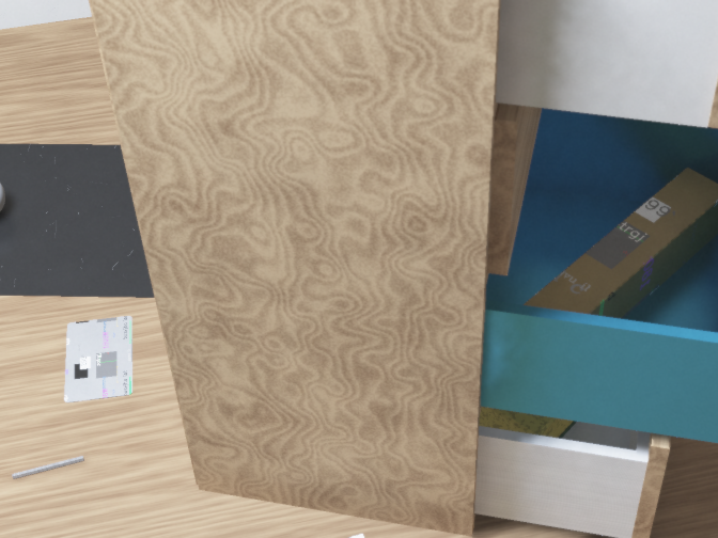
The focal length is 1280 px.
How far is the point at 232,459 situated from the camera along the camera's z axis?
3.041 feet

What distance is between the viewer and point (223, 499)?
960mm

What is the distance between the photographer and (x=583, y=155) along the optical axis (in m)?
0.947

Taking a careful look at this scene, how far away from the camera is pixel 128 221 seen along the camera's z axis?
1.173 m

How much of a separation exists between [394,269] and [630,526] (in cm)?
29.5

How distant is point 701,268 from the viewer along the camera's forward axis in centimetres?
91.6

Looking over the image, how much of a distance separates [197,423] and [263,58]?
13.24 inches

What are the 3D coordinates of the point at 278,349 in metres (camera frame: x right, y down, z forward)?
(-0.052, 0.052, 0.823)

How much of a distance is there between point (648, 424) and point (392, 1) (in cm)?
34.9

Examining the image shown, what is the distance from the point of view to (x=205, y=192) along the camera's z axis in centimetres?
73.5

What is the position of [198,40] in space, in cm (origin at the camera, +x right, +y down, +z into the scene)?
(-8.2, -11.7, 65.6)

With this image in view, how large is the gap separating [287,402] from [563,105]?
1.028 feet

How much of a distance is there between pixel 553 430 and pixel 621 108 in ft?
1.200

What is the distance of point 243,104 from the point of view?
0.680 metres

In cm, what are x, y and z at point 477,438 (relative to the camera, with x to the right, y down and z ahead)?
(7.8, 11.2, 84.5)

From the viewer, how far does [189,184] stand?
733mm

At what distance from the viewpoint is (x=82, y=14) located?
1589mm
